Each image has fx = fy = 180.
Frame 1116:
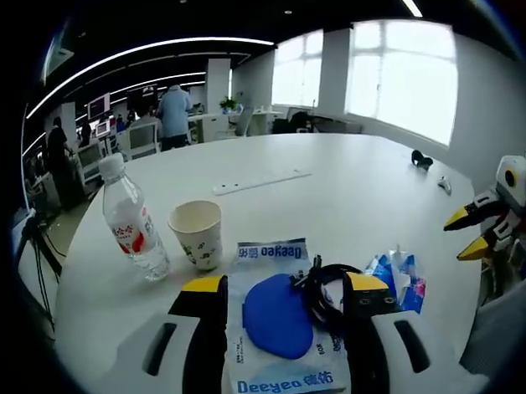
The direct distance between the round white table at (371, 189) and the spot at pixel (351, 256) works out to 29 cm.
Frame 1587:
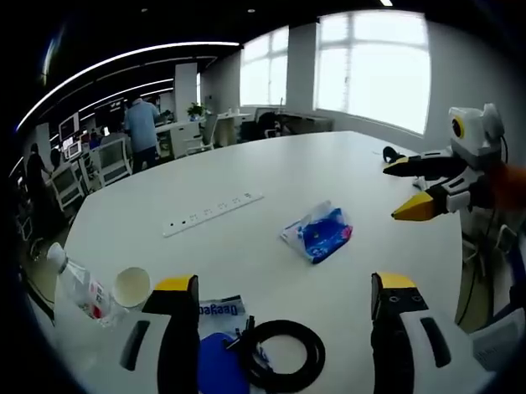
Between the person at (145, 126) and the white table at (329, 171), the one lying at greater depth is the person.
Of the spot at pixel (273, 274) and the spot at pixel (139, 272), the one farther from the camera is the spot at pixel (273, 274).
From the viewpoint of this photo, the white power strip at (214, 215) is 44 cm away.
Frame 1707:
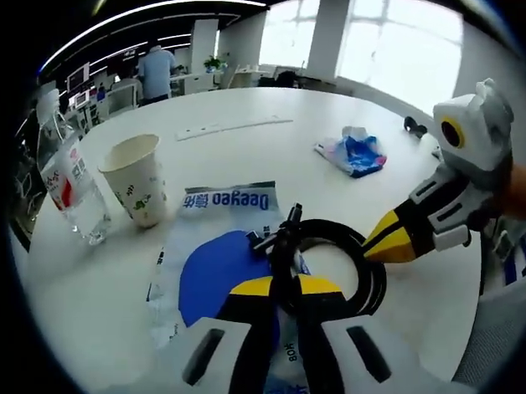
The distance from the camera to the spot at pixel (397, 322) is 10 cm.
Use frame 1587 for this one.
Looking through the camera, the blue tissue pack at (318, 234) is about 34 cm away.
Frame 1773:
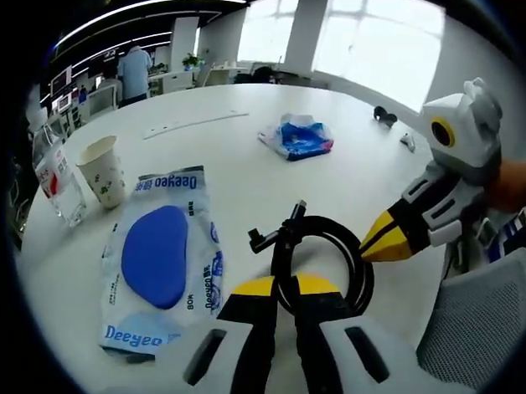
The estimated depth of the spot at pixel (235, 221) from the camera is 19 cm.
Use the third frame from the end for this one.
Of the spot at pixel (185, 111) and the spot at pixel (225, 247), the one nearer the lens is the spot at pixel (225, 247).
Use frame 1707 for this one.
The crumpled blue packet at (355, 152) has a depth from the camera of 30 cm.
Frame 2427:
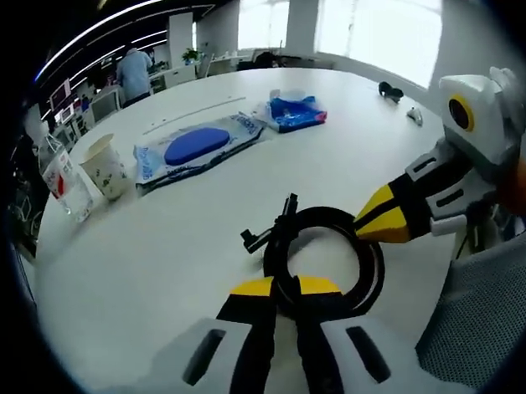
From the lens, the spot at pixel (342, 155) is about 25 cm away.
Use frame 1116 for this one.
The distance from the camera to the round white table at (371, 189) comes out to 45 cm.
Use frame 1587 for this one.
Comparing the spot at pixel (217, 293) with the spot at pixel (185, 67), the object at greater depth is the spot at pixel (185, 67).
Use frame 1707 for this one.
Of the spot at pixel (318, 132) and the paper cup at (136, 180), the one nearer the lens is the paper cup at (136, 180).
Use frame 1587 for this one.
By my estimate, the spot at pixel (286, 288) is 26 cm from the camera.
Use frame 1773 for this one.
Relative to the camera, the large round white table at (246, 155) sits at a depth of 30 cm.
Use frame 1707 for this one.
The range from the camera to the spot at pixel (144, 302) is 11 cm.
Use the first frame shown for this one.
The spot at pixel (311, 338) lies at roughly 14 cm from the camera.
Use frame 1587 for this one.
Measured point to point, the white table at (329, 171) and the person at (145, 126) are 240 cm apart.
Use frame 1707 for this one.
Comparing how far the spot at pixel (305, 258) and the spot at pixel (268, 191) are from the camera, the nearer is the spot at pixel (305, 258).
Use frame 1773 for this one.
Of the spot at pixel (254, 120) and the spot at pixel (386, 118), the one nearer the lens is the spot at pixel (254, 120).
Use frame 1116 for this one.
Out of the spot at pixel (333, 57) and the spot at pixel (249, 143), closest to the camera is the spot at pixel (249, 143).
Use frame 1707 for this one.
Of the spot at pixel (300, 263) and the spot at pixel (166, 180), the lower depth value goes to the spot at pixel (300, 263).
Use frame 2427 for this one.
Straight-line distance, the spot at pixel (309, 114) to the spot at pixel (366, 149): 14 cm.
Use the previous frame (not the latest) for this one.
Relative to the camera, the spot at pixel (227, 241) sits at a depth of 17 cm.
